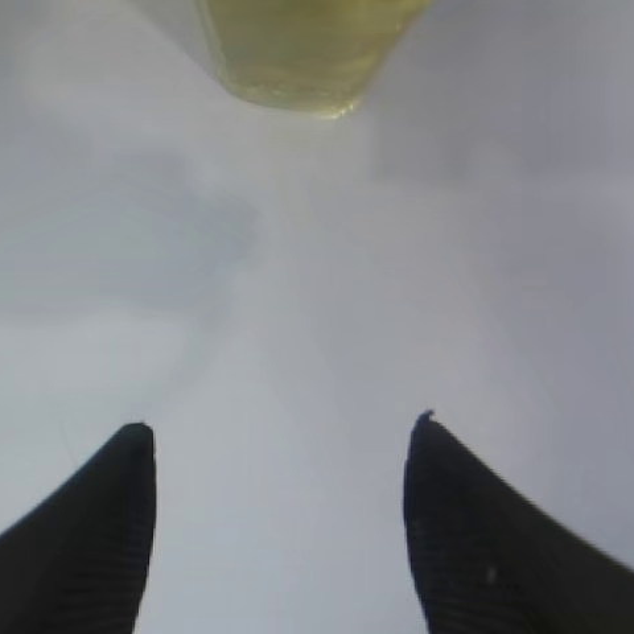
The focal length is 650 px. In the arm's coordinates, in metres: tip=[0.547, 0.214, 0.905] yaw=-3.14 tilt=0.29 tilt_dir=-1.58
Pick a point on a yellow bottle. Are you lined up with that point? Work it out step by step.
Yellow bottle: pixel (308, 56)
Going straight down, the gripper lands at: (273, 348)
Error right in the image ~ 0.007 m
Error up in the image ~ 0.093 m
Image right, in the arm's axes = (cos(yaw), sin(yaw)) = (cos(-3.14), sin(-3.14)) = (-1.000, -0.002)
Image up, in the arm's axes = (-sin(yaw), cos(yaw)) = (0.002, -1.000)
Move = error right * image right + error up * image up = 0.007 * (-1.000, -0.002) + 0.093 * (0.002, -1.000) = (-0.007, -0.093) m
Target = tip + move = (0.547, 0.214) + (-0.007, -0.093) = (0.540, 0.121) m
Distance to move = sqrt((-0.007)**2 + (-0.093)**2) = 0.093 m
Lined up (within 0.02 m)? 0.093 >= 0.02, so no
